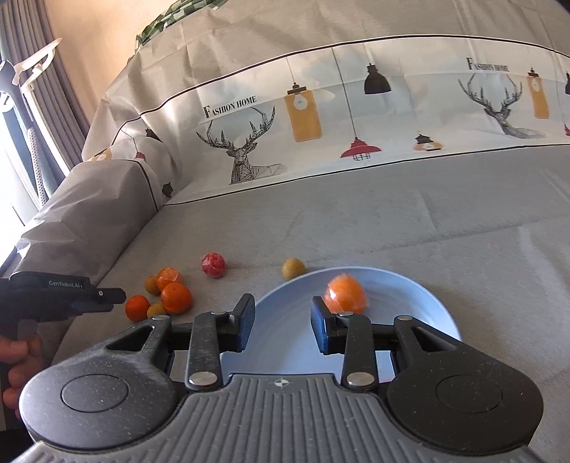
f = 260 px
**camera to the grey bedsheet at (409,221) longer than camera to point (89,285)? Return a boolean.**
true

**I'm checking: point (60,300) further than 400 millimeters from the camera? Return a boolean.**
false

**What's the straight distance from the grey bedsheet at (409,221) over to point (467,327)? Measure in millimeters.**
159 millimeters

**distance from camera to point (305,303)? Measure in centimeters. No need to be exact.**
25 centimeters

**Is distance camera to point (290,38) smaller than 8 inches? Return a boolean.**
false

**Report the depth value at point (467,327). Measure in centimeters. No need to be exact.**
18 centimeters

